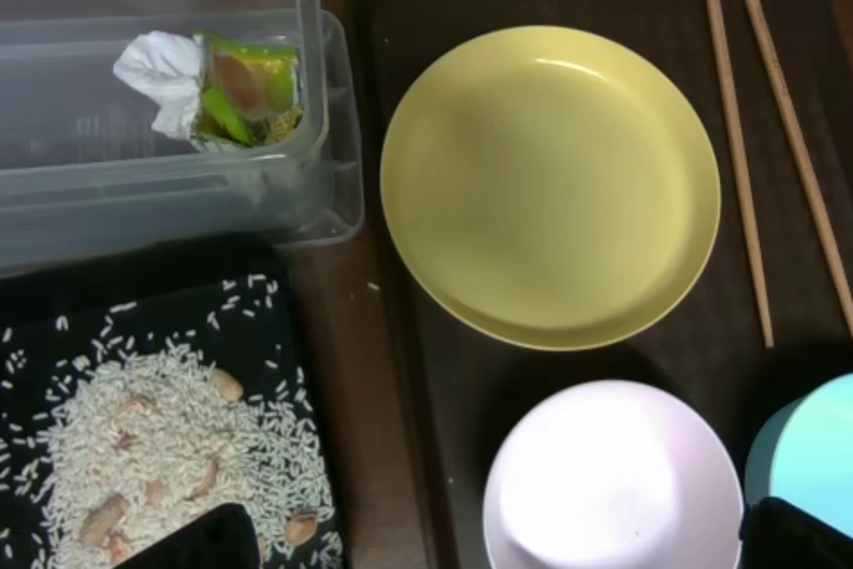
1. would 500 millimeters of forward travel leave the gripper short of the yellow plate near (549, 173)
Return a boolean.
False
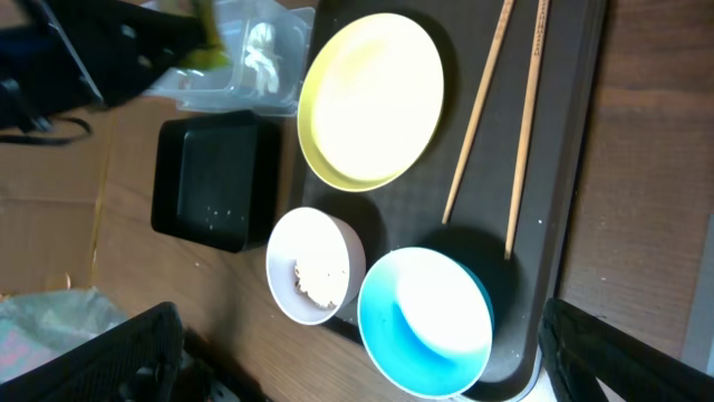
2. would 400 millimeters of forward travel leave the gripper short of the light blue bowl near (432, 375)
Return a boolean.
False
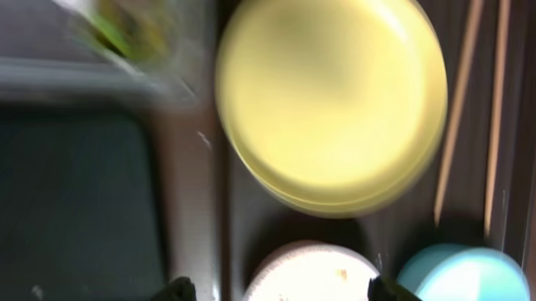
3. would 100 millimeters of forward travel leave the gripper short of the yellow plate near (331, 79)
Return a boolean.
True
